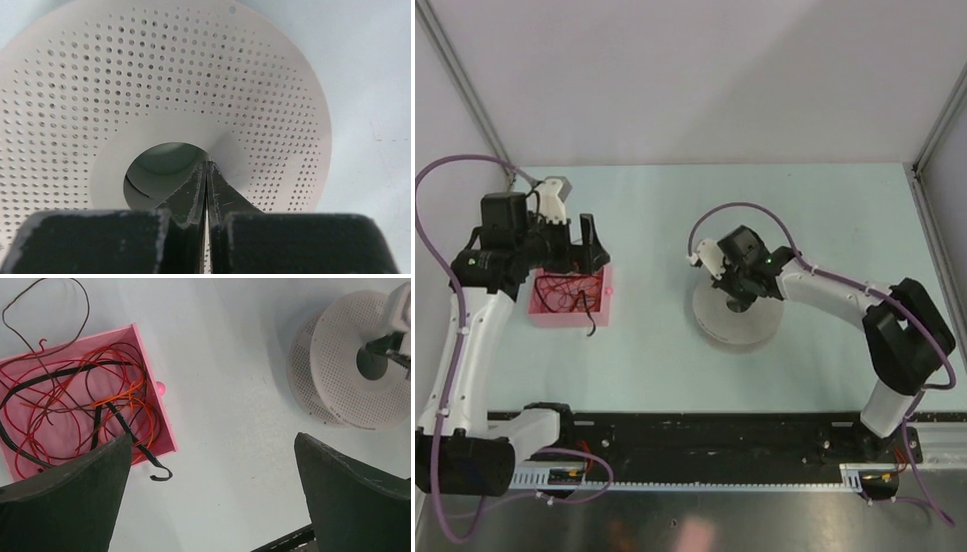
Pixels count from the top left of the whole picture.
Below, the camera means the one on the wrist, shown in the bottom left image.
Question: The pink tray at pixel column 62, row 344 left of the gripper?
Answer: Yes.

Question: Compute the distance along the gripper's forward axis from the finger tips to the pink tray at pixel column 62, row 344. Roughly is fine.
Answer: Roughly 0.15 m.

